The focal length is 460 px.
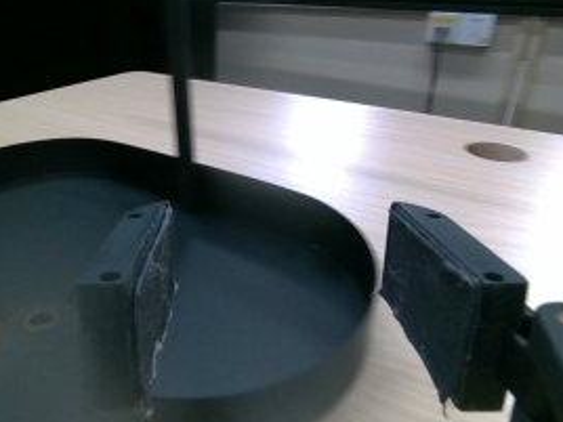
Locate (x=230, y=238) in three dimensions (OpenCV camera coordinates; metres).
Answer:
(-0.031, 0.016, 0.272)

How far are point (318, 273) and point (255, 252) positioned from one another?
0.039 metres

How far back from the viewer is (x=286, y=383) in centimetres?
14.6

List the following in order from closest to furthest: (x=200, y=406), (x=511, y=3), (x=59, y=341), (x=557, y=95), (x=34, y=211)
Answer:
(x=59, y=341) < (x=200, y=406) < (x=34, y=211) < (x=511, y=3) < (x=557, y=95)

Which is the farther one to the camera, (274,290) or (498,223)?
(498,223)

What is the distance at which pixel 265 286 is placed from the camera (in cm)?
23.3

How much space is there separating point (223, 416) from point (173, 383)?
0.042 m

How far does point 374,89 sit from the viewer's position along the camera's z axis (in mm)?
1510

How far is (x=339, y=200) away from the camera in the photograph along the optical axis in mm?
331

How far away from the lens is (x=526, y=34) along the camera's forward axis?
4.163ft

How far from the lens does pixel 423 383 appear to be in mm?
190

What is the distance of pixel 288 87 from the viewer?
1656mm

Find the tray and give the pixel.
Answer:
(288, 370)

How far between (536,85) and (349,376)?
1.379 m

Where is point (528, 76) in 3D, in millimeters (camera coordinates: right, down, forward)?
(671, -368, 1308)

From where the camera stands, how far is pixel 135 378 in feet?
0.235

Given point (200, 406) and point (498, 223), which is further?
point (498, 223)

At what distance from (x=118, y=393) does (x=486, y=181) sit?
1.150 ft
